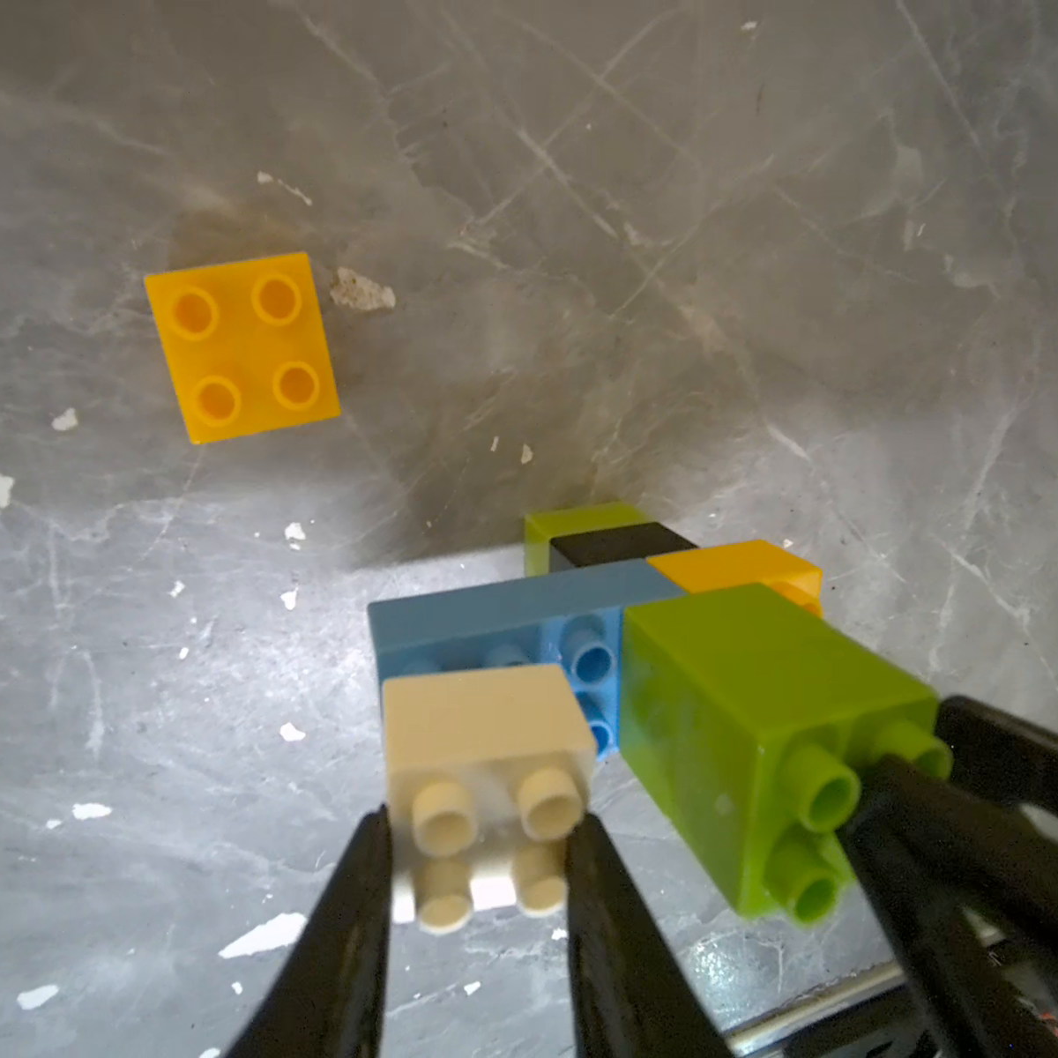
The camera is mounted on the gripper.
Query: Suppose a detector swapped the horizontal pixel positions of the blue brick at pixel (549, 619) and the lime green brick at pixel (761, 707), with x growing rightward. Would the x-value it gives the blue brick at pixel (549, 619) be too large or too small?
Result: Too large
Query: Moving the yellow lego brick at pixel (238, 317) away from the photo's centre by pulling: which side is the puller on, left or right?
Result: Left
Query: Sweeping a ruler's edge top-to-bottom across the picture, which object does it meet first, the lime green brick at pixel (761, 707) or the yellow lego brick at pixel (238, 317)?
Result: The yellow lego brick
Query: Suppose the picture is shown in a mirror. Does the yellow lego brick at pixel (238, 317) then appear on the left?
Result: No
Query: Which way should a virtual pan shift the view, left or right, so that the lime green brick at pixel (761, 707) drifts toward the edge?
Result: Left
